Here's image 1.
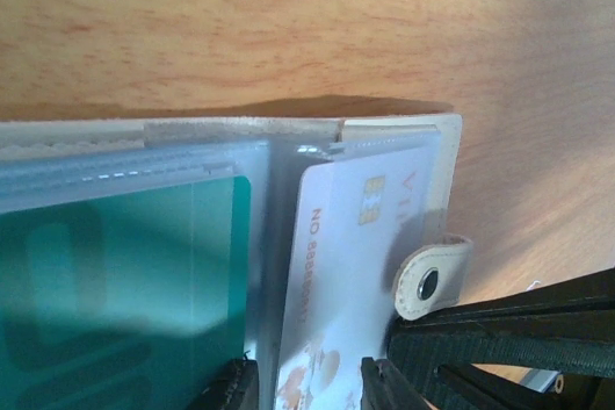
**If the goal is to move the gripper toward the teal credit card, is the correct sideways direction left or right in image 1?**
left

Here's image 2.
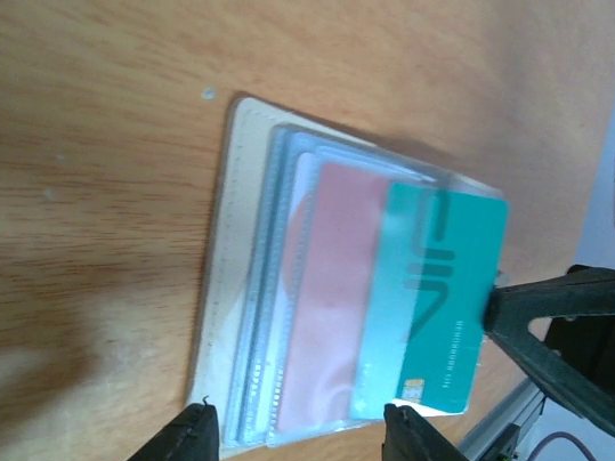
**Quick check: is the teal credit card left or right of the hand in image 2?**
right

